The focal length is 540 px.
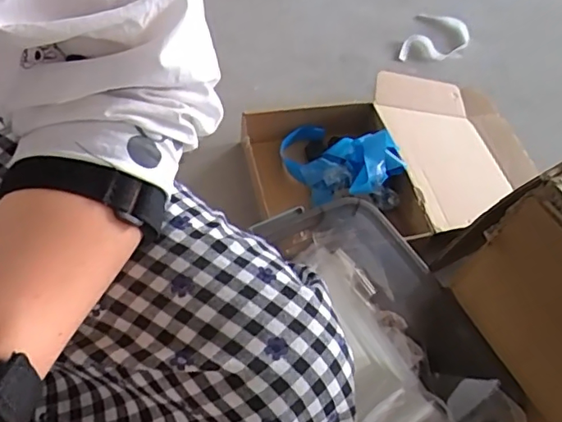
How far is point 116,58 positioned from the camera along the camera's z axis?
24.9cm

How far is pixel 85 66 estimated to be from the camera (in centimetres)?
25.1

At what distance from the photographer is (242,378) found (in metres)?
0.263

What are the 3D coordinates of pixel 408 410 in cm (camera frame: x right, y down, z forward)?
(16.6, 26.0, 70.8)

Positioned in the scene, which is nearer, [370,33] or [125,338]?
[125,338]

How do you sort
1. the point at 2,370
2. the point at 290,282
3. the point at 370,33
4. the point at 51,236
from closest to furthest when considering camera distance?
the point at 2,370, the point at 51,236, the point at 290,282, the point at 370,33

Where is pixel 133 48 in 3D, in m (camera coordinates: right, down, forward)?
(-0.068, -0.075, 0.250)

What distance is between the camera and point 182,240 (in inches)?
11.65

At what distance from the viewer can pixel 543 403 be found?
613 millimetres

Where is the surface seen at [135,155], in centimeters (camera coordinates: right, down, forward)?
(-6.9, -2.6, 25.9)

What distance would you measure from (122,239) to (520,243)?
46.6cm

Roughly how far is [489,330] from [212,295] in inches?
19.33

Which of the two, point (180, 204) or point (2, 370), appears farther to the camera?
point (180, 204)

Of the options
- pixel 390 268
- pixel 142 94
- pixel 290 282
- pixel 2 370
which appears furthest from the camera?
pixel 390 268

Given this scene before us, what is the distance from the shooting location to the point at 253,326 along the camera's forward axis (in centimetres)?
27.0

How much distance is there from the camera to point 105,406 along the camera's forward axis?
31.2 cm

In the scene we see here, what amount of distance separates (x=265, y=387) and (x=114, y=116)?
148mm

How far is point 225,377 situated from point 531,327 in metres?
0.468

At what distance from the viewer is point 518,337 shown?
24.77 inches

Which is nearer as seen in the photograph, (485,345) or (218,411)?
(218,411)

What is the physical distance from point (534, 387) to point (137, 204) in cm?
54.6

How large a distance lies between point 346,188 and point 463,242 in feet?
1.124

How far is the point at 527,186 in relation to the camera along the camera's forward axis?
0.571m
